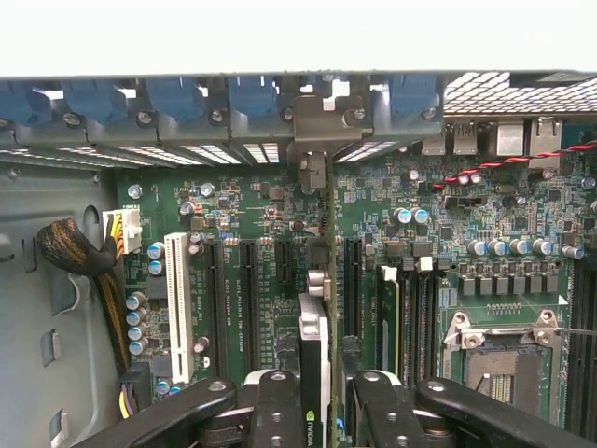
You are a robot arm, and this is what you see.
(1) Hey, which is nearer the camera, the spot at pixel [57, 364] or the spot at pixel [106, 303]?
Solution: the spot at pixel [57, 364]
(2) Hey, which is nearer the camera, the motherboard at [261, 205] or the spot at pixel [18, 226]?
Solution: the spot at pixel [18, 226]
(3) Judging from the image, how far is the CPU socket at [498, 349] from the motherboard at [261, 205]?
Solution: 17.2 centimetres
(4) What's the distance between the spot at pixel [546, 190] and the spot at pixel [441, 273]?
Solution: 8.5 centimetres
(5) i need the depth for the CPU socket at [498, 349]
Solution: 22.7 centimetres
(6) Tell me how far into the scene the spot at pixel [216, 200] sits, measured from the camera.
Solution: 21.5 centimetres
(7) Is the spot at pixel [546, 190] less than 13 centimetres out from the lens?
Solution: no
(8) What is the distance between the camera and the spot at pixel [441, 273]?
Solution: 20.8 centimetres
